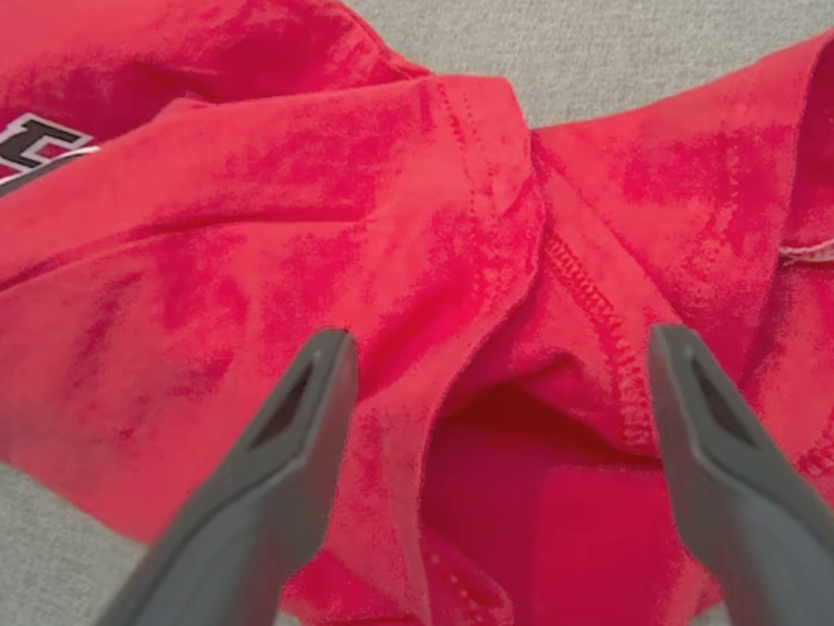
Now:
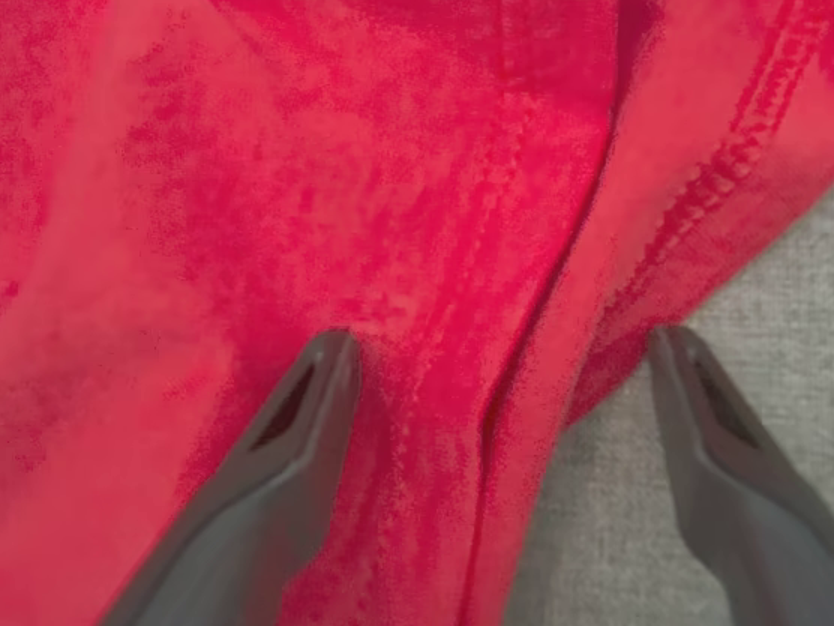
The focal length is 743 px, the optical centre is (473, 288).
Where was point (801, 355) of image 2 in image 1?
out of view
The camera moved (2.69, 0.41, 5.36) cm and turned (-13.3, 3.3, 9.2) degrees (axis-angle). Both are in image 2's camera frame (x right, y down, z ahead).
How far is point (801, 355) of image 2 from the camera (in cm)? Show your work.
In image 1: out of view, so can't triangulate
Depth by eye ≈ 9.7 cm
